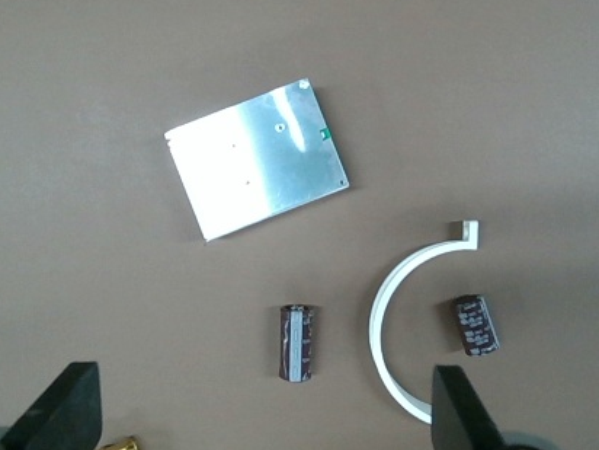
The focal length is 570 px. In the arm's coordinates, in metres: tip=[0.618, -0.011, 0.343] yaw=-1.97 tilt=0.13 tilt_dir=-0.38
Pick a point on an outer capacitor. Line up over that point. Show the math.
Outer capacitor: at (297, 344)
Going straight down, the gripper lands at: (292, 265)
Gap right in the image ~ 0.003 m
Gap up in the image ~ -0.065 m
Image right, in the arm's axes = (cos(yaw), sin(yaw)) = (cos(-1.97), sin(-1.97)) = (-0.389, -0.921)
Image up, in the arm's axes = (-sin(yaw), cos(yaw)) = (0.921, -0.389)
Move = gap right * image right + gap up * image up = 0.003 * (-0.389, -0.921) + (-0.065) * (0.921, -0.389) = (-0.061, 0.023) m
Target = tip + move = (0.618, -0.011) + (-0.061, 0.023) = (0.557, 0.012) m
Distance to move = sqrt((-0.061)**2 + 0.023**2) = 0.065 m
Lined up before the move (within 0.02 m)? 0.065 >= 0.02, so no
